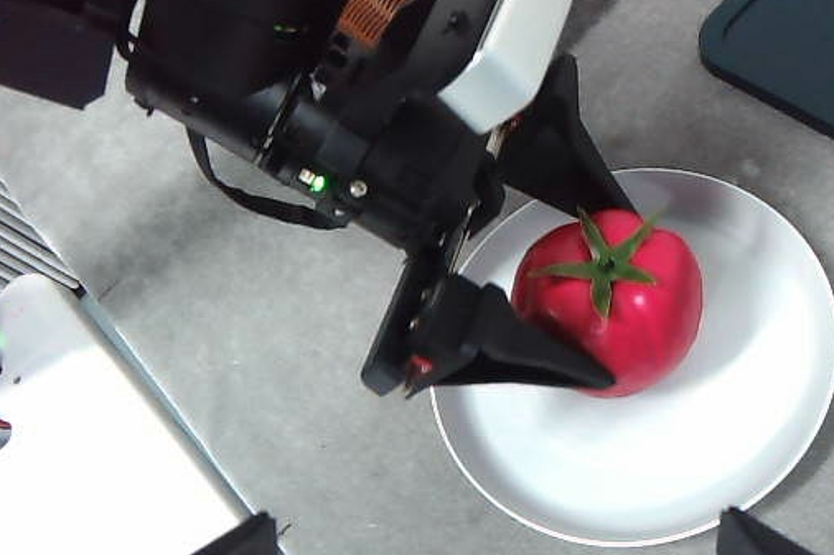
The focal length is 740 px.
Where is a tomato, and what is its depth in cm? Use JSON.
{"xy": [610, 284], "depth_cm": 28.4}
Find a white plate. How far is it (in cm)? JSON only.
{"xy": [643, 468], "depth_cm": 32.9}
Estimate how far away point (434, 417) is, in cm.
37.6
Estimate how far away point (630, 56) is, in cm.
42.1
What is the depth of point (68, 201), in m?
0.537
